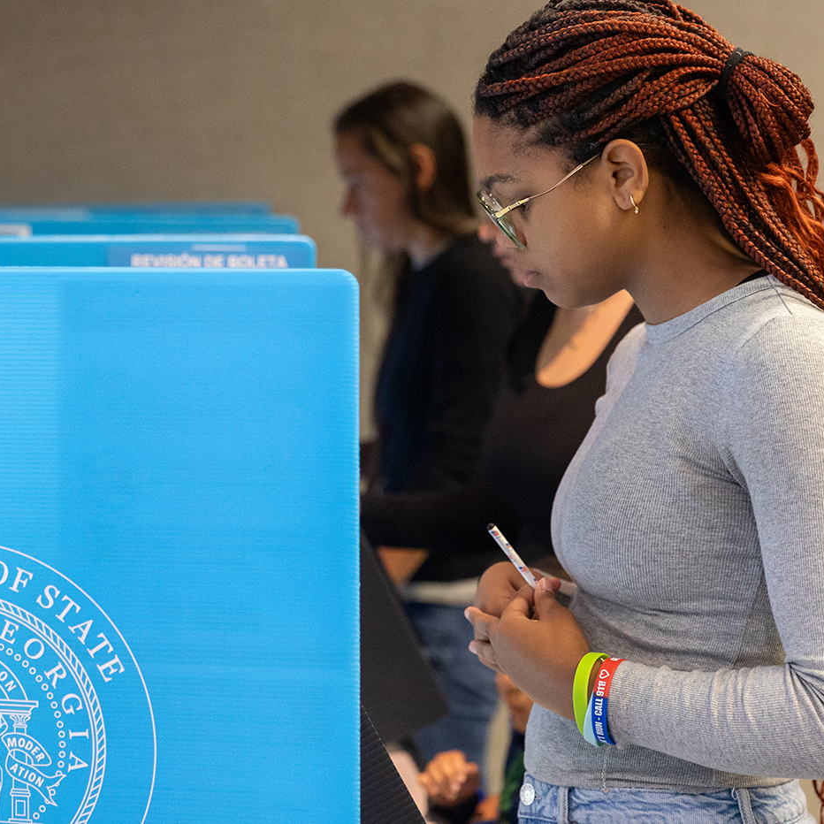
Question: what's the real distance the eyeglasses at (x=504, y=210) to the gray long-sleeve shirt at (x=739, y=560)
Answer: Approximately 1.2 feet.

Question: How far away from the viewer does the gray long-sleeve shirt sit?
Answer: Approximately 4.2 feet.

